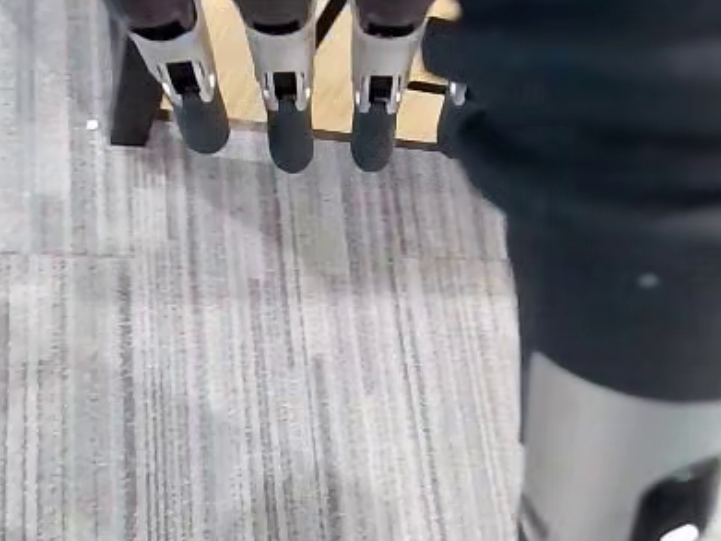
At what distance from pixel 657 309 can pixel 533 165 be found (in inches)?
0.87

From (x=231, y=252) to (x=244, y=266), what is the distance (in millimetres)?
18

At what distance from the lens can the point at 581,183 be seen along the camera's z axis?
6.5 cm

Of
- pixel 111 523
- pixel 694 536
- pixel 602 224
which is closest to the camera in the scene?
pixel 602 224

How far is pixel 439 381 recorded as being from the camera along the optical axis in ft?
1.935

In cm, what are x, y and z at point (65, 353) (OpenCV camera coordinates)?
(-23.8, 6.7, 44.3)

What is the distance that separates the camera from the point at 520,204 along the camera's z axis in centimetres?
7.4

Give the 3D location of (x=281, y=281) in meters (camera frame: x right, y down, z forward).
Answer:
(-0.078, 0.011, 0.543)

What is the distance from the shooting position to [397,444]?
549 mm

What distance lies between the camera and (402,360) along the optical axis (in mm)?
578

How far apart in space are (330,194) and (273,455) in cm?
27.0

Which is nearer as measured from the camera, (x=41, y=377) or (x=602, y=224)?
(x=602, y=224)

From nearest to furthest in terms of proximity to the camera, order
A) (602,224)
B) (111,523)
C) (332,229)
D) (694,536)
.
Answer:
(602,224), (694,536), (111,523), (332,229)

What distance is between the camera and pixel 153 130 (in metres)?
0.521

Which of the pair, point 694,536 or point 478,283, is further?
point 478,283

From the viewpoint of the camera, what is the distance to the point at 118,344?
46.3 centimetres

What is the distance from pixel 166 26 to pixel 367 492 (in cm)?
46.5

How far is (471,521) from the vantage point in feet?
1.836

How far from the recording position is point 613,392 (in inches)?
2.88

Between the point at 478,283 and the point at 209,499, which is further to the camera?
the point at 478,283

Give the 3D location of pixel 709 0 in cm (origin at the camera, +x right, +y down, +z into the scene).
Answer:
(3.2, -2.4, 5.2)

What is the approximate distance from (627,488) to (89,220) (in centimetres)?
48.8

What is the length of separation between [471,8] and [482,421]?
1.883 ft
